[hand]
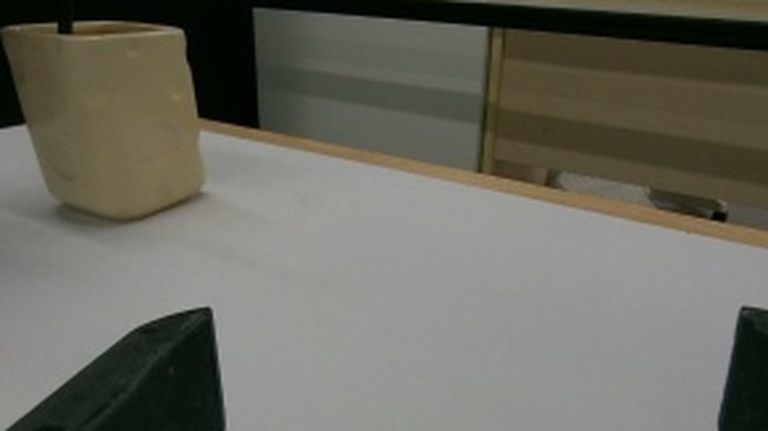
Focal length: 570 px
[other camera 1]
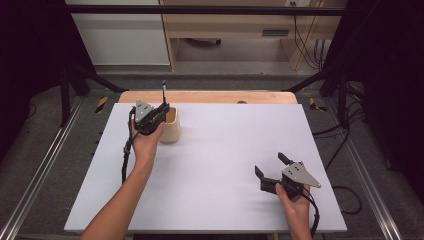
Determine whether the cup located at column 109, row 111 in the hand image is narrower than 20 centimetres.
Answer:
Yes.
